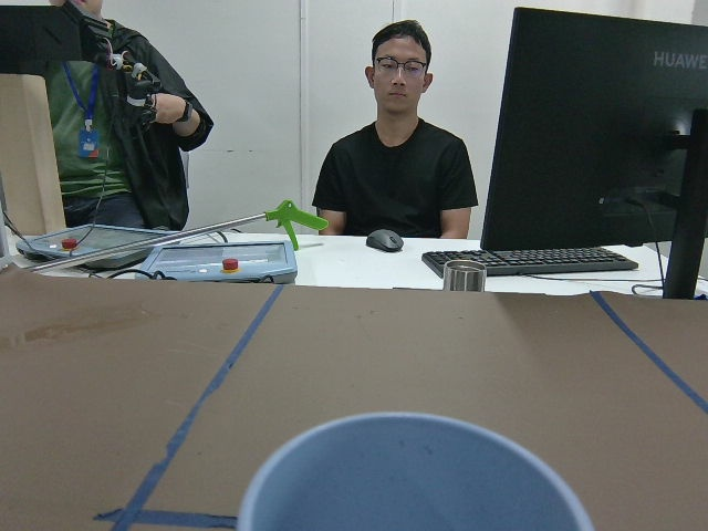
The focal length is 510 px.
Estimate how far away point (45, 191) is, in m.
1.305
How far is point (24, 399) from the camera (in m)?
0.399
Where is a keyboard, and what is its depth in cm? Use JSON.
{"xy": [591, 259], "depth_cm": 111.0}
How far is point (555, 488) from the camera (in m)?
0.184
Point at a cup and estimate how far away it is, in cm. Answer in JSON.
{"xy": [462, 276], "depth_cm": 68.1}
